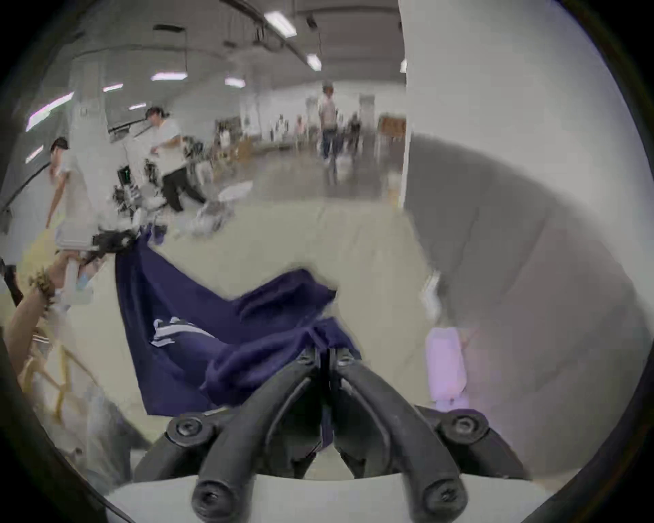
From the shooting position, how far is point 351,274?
0.599 m

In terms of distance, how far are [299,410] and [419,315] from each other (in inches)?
18.87

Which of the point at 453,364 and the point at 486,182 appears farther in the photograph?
the point at 453,364

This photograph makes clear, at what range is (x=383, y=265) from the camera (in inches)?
24.70

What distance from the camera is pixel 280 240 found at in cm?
77.4

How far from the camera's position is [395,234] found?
773 millimetres

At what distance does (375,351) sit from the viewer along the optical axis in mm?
403

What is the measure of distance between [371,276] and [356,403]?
541 mm

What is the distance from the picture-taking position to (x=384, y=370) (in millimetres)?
364

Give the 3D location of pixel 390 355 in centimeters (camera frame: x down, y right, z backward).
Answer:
(21.0, 14.2, -38.9)

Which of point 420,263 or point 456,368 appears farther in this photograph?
point 420,263

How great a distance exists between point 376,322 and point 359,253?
0.290 m

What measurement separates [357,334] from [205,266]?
612 mm

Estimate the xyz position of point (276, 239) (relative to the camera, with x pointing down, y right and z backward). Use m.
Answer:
(-0.094, -0.211, -0.780)

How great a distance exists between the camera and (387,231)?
31.14 inches

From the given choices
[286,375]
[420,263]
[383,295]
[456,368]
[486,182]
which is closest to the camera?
[286,375]

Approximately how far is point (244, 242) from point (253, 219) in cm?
22.9

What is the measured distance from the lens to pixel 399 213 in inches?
36.36

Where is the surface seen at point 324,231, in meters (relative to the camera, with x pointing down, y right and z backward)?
(-0.129, -0.013, -0.809)

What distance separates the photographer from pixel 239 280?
59.7 centimetres

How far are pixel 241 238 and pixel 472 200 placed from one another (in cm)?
83.7

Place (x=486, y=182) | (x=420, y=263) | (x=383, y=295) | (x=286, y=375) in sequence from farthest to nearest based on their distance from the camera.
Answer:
(x=420, y=263) → (x=383, y=295) → (x=486, y=182) → (x=286, y=375)

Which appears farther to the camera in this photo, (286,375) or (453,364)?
(453,364)
